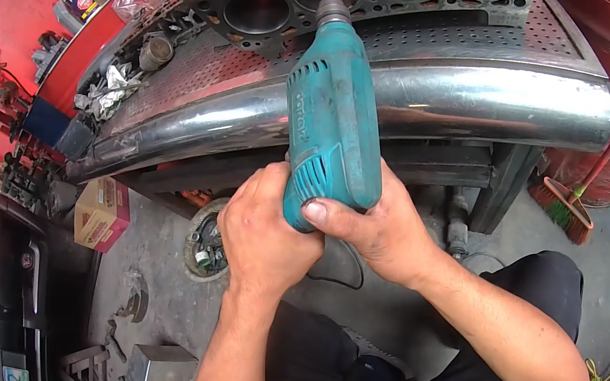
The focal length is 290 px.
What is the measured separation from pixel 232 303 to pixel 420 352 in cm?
64.4

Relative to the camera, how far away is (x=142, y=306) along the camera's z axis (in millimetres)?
1098

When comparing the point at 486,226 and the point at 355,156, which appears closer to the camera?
the point at 355,156

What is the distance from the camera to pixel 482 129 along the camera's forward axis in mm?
259

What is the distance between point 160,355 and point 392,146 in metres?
0.961

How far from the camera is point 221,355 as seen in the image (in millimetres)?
232

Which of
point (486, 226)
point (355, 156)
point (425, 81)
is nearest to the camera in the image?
point (355, 156)

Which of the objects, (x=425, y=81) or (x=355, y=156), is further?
(x=425, y=81)

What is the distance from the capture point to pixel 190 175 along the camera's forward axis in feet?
2.875

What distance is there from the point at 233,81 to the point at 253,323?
0.292m

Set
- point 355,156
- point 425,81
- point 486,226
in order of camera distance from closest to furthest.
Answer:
point 355,156, point 425,81, point 486,226

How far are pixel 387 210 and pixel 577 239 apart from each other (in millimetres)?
797

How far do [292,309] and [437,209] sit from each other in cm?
53.1

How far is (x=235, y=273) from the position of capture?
0.245 metres

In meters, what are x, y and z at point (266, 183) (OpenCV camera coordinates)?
(-0.031, -0.006, 0.232)

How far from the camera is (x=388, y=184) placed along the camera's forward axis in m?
0.223

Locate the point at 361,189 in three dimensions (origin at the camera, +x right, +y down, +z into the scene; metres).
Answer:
(0.037, -0.001, 0.186)

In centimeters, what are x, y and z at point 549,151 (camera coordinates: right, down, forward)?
(65.7, -13.8, 57.8)

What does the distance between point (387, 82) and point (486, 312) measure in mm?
239

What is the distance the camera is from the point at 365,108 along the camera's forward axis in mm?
202

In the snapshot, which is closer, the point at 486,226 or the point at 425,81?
the point at 425,81

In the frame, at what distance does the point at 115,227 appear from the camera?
137.4 cm

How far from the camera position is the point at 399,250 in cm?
20.6
